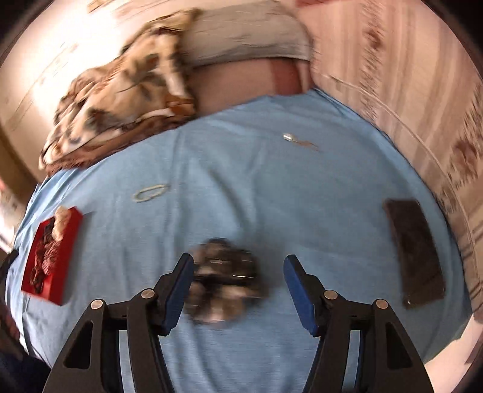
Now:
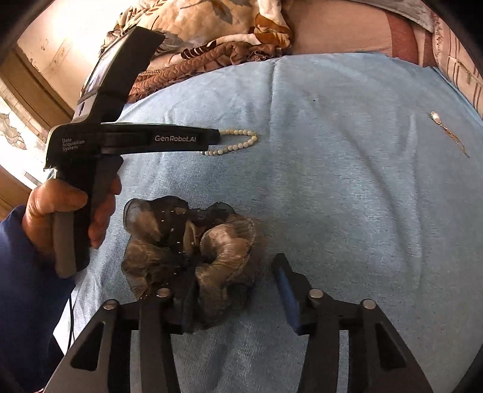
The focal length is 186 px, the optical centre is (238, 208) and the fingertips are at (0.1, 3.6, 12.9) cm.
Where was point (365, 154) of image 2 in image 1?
[224, 182]
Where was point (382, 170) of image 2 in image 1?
[233, 188]
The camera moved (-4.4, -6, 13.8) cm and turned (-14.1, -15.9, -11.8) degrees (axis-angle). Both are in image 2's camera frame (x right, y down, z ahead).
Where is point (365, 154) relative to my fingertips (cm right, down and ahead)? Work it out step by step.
In image 1: (224, 182)
Lens distortion: too large to triangulate
Depth by eye ≈ 13.5 cm
Right of the camera ≈ 11.5 cm
Down from the camera ≈ -4.9 cm
From the fingertips = (right, down, depth) − fingertips = (11.5, -4.9, 13.5) − (0.1, 3.6, 12.9) = (11.4, -8.5, 0.6) cm
Between the fingers? no
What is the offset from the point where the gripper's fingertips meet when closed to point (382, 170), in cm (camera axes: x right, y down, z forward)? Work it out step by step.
In image 1: (233, 188)
Lens distortion: too large to triangulate
Depth by eye ≈ 12.3 cm
Right of the camera ≈ 12.6 cm
Down from the camera ≈ -3.3 cm
From the fingertips = (right, down, depth) − fingertips = (12.6, -3.3, 12.3) − (0.1, 3.6, 12.9) = (12.5, -6.9, -0.6) cm
Between the fingers? no
